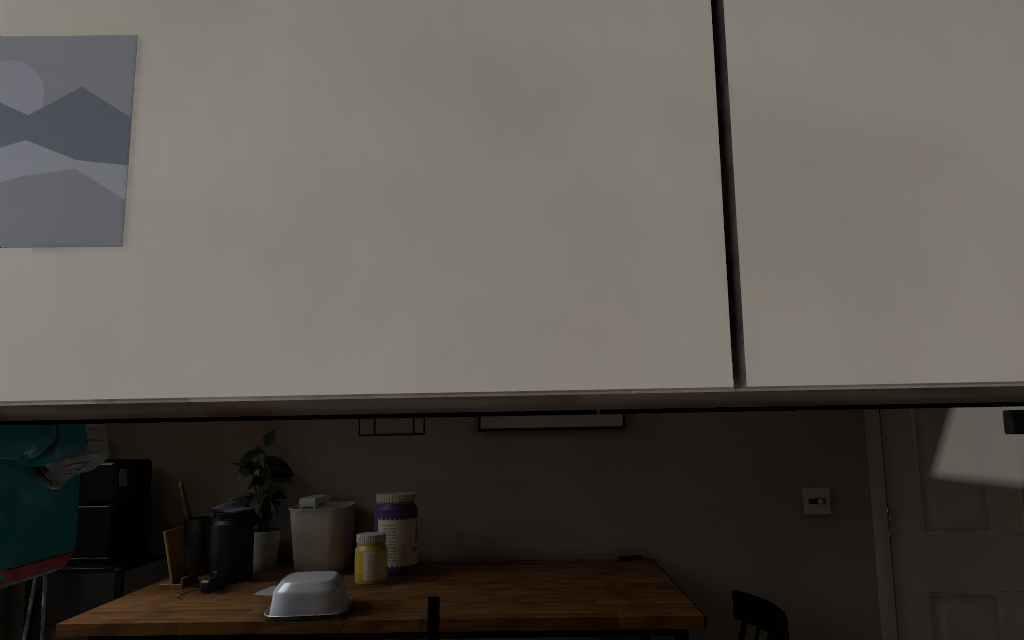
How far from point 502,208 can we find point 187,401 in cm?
39.5

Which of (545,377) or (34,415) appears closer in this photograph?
(545,377)

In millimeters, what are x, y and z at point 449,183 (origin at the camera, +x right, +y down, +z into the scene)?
(-24, -53, 297)

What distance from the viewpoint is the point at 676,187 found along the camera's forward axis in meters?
0.295

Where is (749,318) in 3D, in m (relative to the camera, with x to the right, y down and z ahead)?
(0.089, -0.001, 0.287)

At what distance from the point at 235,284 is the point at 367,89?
0.092 meters

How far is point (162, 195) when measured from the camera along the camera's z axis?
0.299 m

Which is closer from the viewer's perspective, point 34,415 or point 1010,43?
point 1010,43

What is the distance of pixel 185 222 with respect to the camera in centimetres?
29.7

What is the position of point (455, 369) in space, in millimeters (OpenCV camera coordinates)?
(-21, 18, 287)

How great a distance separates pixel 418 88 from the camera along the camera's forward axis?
30.3 centimetres

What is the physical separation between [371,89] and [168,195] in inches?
3.51

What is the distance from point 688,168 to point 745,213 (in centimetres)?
2.8

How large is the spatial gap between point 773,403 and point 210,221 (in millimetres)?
443

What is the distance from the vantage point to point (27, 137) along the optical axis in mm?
303

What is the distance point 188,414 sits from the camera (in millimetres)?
599

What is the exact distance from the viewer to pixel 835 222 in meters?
0.291

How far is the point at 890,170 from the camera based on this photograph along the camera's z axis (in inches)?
11.55

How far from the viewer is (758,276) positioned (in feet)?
0.948

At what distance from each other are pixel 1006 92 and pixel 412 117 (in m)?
0.230

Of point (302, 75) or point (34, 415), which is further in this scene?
point (34, 415)
